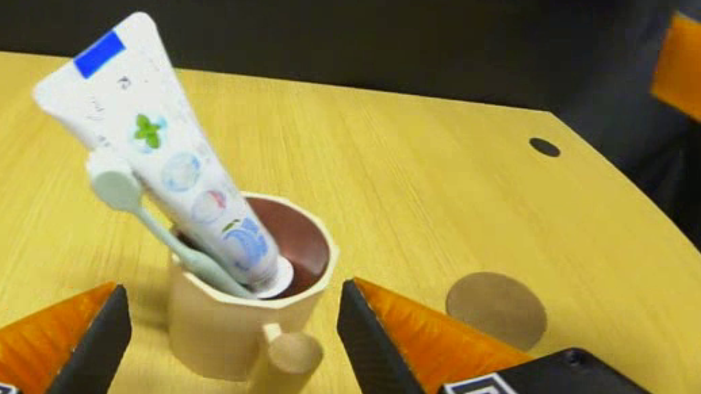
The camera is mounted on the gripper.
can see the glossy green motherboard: No.
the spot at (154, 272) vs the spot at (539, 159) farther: The spot at (539, 159).
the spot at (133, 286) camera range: 9.6 inches.
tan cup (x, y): (233, 320)
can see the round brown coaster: Yes.
